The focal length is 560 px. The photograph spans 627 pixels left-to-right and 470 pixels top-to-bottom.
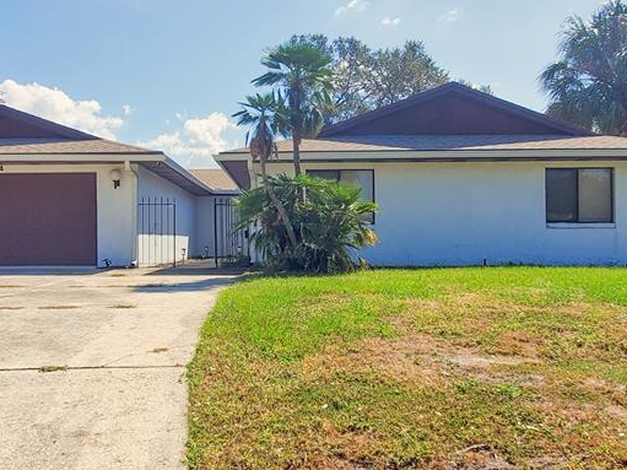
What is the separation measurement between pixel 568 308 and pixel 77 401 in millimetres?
4488

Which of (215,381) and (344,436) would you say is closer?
(344,436)

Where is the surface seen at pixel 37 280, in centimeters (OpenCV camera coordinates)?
(-478, 78, 957)

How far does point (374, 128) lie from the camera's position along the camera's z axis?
14.1 m

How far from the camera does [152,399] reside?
3511 millimetres

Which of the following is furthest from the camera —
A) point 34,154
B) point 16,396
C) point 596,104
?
point 596,104

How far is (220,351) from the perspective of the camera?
4.38 meters

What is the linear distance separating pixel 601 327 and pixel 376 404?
2579 millimetres

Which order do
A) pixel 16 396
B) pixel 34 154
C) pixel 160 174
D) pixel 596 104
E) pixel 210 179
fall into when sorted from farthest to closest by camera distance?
pixel 210 179, pixel 596 104, pixel 160 174, pixel 34 154, pixel 16 396

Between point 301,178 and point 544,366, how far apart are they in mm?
6758

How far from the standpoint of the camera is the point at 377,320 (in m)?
5.20

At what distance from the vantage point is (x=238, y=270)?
11.4m

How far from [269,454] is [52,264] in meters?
11.5

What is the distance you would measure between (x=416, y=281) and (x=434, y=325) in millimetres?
2909

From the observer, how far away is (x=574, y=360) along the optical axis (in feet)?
13.2

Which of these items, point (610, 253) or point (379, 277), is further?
point (610, 253)

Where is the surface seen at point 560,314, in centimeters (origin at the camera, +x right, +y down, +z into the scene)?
(229, 74, 530)

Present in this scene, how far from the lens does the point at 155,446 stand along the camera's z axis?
9.51 ft

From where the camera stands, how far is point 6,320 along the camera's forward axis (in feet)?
18.8

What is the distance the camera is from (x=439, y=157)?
11640mm

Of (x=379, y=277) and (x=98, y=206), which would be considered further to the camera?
(x=98, y=206)

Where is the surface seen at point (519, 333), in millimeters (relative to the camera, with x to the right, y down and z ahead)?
(1696, 807, 4686)

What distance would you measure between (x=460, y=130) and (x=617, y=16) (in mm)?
9328
